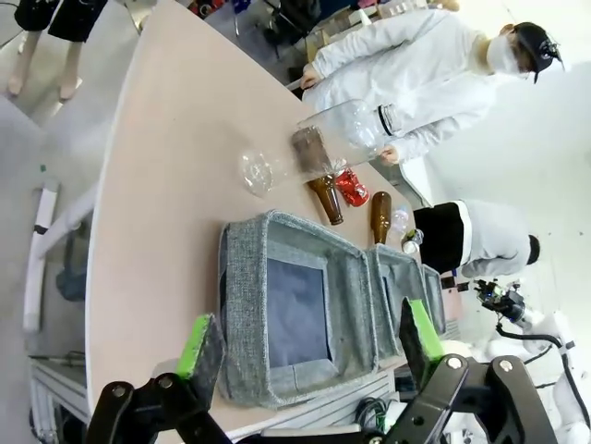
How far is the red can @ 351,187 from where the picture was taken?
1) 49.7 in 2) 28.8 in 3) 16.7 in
2
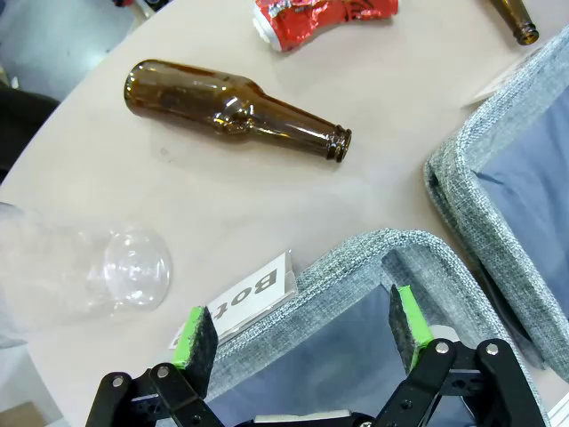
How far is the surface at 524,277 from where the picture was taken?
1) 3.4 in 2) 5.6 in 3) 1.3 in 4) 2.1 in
2
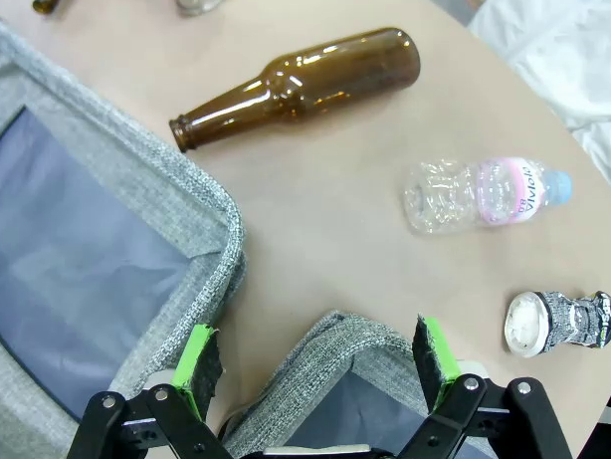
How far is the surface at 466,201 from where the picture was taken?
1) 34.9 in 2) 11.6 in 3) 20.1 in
2
